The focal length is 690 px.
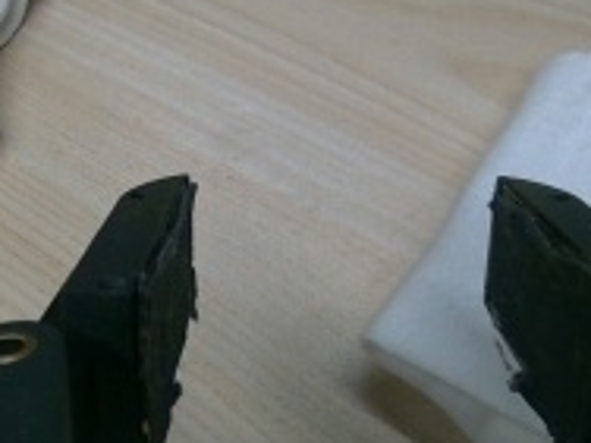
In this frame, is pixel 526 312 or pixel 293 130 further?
pixel 293 130

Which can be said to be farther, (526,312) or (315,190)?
(315,190)

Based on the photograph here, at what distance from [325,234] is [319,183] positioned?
13 mm

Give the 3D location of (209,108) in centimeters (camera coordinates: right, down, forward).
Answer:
(-2.1, -2.8, 16.6)

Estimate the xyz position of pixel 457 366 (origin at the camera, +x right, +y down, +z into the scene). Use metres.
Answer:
(0.026, 0.023, 0.113)

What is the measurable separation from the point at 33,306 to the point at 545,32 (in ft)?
0.451

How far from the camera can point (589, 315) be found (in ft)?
0.238

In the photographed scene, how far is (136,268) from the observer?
73mm

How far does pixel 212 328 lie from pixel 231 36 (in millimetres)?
81

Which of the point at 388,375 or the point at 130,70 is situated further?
the point at 130,70

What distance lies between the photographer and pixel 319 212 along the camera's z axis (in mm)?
149

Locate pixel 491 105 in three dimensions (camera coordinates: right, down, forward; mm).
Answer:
(46, -28, 161)

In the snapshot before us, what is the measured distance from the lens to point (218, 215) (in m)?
0.151

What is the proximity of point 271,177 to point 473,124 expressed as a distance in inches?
1.90

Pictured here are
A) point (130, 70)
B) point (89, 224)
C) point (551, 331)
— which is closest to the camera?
point (551, 331)

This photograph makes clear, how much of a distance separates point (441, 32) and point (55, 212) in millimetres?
105

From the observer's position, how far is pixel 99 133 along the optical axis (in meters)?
0.164

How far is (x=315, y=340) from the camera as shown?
13.5 centimetres

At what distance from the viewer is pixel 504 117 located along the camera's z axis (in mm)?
158

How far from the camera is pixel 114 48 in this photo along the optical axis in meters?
0.178

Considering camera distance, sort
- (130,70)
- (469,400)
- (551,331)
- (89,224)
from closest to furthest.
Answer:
(551,331)
(469,400)
(89,224)
(130,70)

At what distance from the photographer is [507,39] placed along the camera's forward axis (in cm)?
17.0
